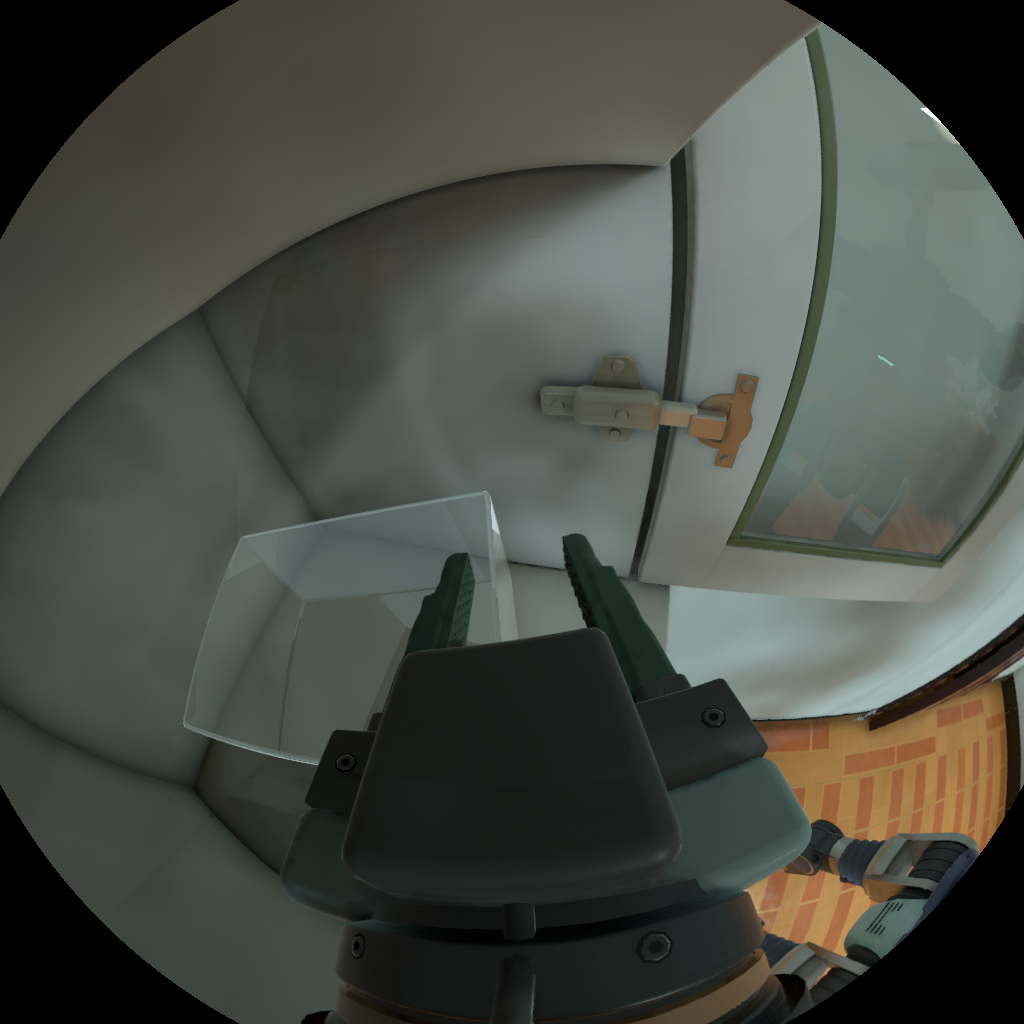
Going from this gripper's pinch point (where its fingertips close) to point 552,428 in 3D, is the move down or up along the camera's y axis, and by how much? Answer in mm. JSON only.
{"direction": "up", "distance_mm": 73}

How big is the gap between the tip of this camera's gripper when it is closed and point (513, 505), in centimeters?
10.3

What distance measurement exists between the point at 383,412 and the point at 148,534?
0.767ft

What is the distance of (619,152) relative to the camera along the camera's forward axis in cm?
6.7

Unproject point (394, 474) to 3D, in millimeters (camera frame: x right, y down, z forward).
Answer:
(-97, -31, 277)

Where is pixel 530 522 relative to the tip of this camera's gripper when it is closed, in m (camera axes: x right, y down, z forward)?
(0.012, -0.015, 0.108)

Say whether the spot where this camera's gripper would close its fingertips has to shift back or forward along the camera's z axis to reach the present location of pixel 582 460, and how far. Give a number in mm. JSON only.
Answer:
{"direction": "forward", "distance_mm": 48}

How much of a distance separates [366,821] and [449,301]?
195 millimetres

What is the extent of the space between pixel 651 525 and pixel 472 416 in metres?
0.147

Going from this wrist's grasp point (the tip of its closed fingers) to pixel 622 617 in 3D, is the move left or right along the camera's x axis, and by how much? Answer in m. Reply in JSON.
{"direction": "right", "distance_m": 0.030}

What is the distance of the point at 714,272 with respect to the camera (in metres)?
0.106

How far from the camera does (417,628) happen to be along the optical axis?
0.108m

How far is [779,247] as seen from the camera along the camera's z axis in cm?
8.5

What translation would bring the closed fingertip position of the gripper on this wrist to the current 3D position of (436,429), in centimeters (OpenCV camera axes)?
(-5.4, -7.9, 6.1)

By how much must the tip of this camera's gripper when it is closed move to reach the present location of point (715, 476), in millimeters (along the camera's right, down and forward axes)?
(120, -44, 18)

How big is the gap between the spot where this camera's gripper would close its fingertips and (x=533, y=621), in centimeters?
13.6

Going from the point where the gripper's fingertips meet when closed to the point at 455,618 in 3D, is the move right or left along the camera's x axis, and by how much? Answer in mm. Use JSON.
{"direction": "left", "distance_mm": 22}

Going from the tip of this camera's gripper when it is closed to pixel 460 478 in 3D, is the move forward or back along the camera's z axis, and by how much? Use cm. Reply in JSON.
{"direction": "forward", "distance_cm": 9.2}

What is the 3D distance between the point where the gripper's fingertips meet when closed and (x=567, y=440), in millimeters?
83

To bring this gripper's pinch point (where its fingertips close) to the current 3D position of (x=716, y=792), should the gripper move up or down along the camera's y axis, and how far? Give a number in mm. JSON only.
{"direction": "down", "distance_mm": 18}
